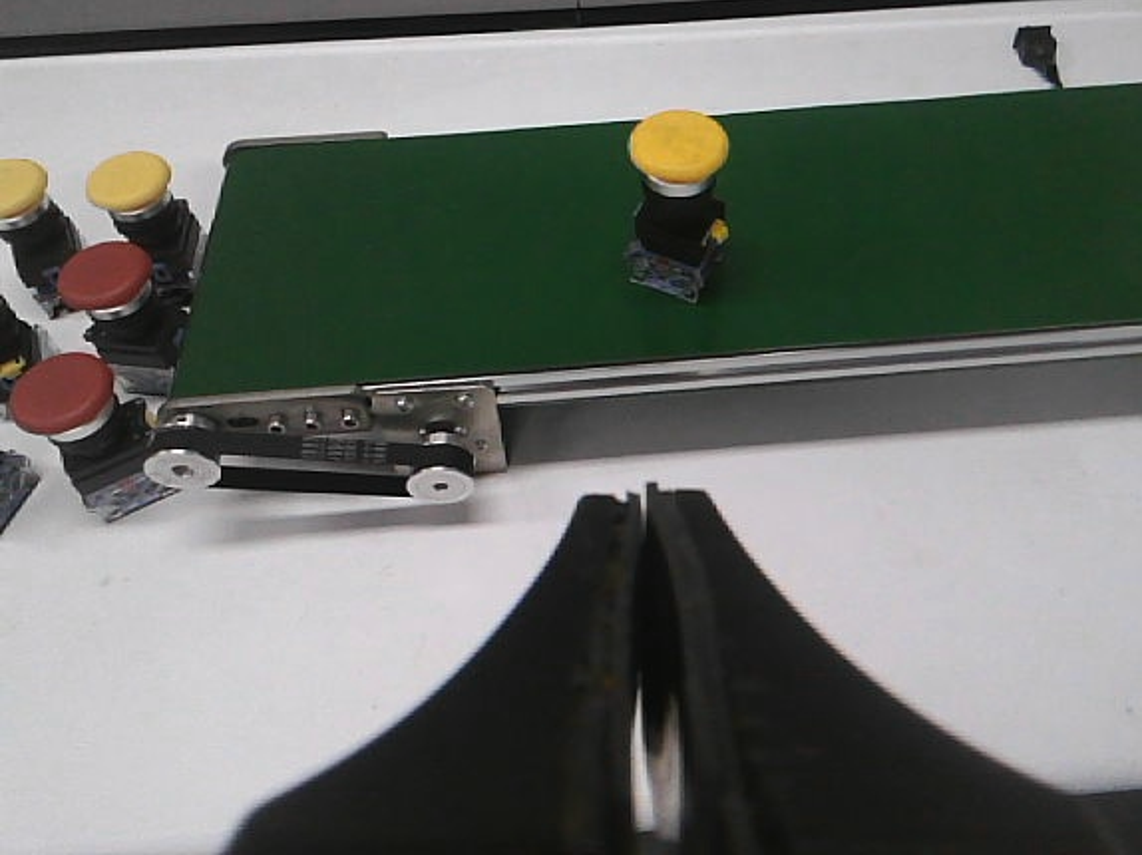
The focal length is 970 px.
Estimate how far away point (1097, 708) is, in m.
0.378
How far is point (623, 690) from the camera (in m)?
0.078
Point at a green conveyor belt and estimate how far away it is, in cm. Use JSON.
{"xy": [430, 257], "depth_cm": 43.1}
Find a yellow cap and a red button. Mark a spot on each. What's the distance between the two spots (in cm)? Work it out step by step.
Yellow cap: pixel (679, 148), depth ≈ 36.3 cm
Red button: pixel (64, 392), depth ≈ 38.2 cm
Gap across the image ≈ 25.5 cm
Depth gap = 38.2 − 36.3 = 1.9 cm
Total distance = √(gap across the image² + depth gap²) = √(25.5² + 1.9²) = 25.6 cm
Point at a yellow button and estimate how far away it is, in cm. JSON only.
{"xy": [24, 179], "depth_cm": 45.8}
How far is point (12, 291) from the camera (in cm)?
51.3
